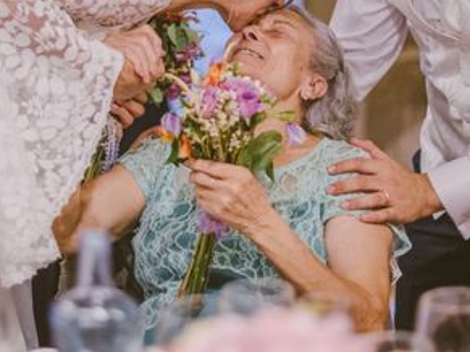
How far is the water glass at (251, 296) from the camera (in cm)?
135.5
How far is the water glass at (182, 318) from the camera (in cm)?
128.0
